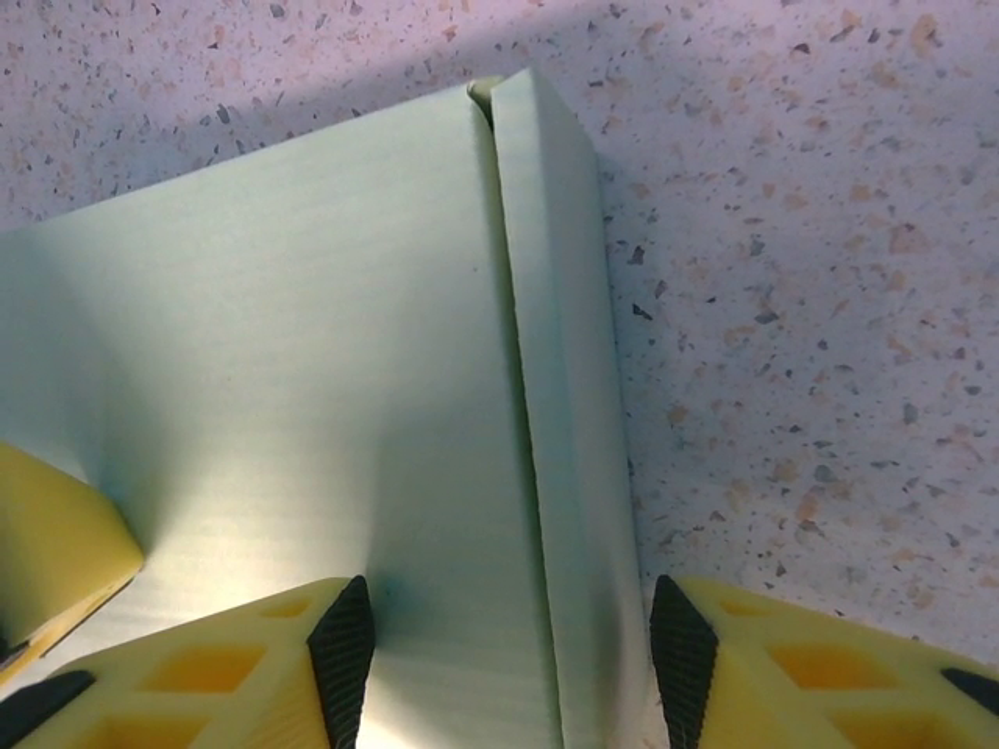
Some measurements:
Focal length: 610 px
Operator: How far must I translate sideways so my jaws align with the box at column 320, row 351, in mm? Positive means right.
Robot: -29
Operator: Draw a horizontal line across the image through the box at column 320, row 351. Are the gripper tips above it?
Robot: no
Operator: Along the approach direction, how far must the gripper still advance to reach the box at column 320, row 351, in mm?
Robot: 17
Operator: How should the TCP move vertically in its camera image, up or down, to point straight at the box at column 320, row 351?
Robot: up
